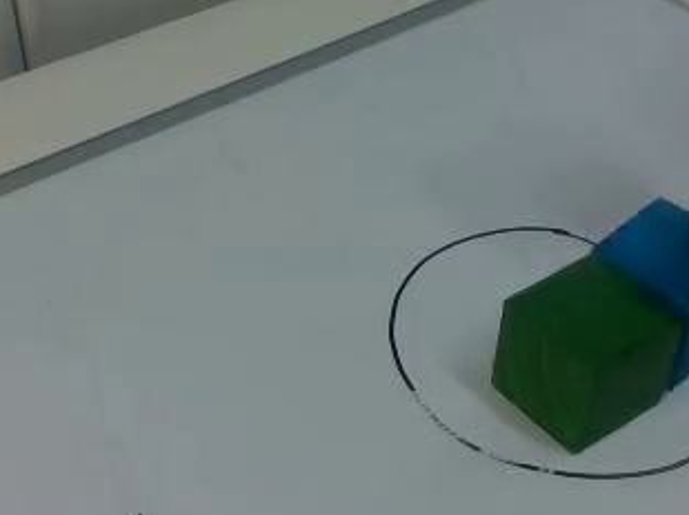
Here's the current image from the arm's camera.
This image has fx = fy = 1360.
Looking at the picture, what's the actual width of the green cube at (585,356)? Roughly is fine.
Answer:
approximately 70 millimetres
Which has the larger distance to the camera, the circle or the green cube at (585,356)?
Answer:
the circle
